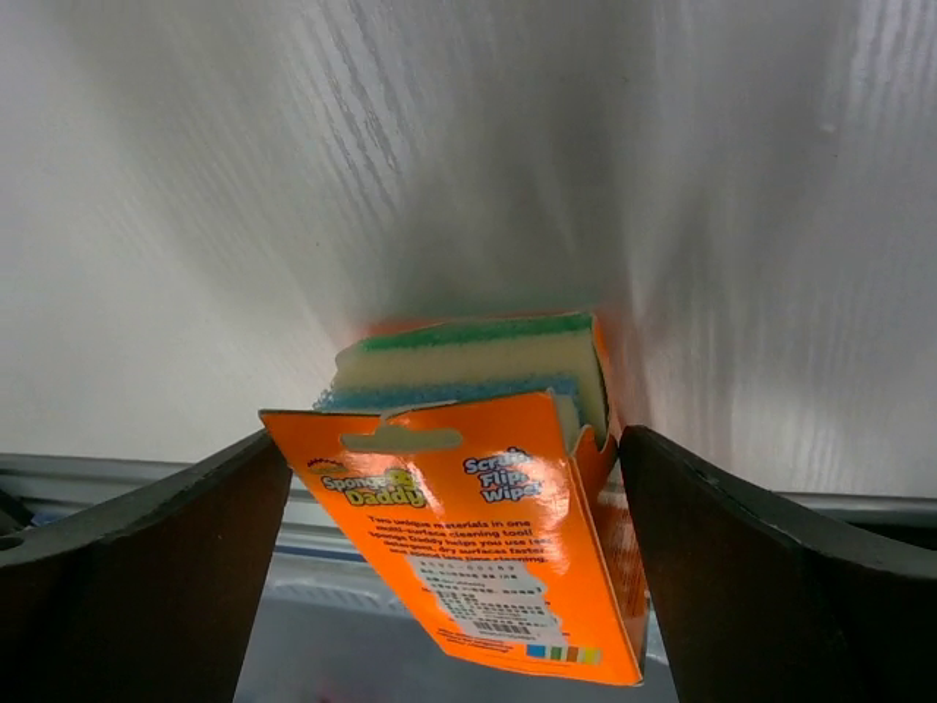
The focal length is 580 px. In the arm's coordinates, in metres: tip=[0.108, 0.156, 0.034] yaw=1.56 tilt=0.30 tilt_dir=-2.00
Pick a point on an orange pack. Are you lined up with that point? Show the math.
Orange pack: at (492, 527)
Going straight down, the gripper lands at: (454, 434)
Gap right in the picture ≈ 0.016 m
Gap up in the picture ≈ -0.005 m
Picture right, in the arm's axes = (cos(yaw), sin(yaw)) = (cos(1.56), sin(1.56)) = (0.011, 1.000)
Picture up, in the arm's axes = (-sin(yaw), cos(yaw)) = (-1.000, 0.011)
Move = gap right · picture right + gap up · picture up = 0.016 · (0.011, 1.000) + (-0.005) · (-1.000, 0.011) = (0.005, 0.016) m
Goal = tip + move = (0.108, 0.156) + (0.005, 0.016) = (0.113, 0.172) m
Distance to move = √(0.005² + 0.016²) = 0.017 m
Lined up (within 0.02 m)? 0.017 < 0.02, so yes
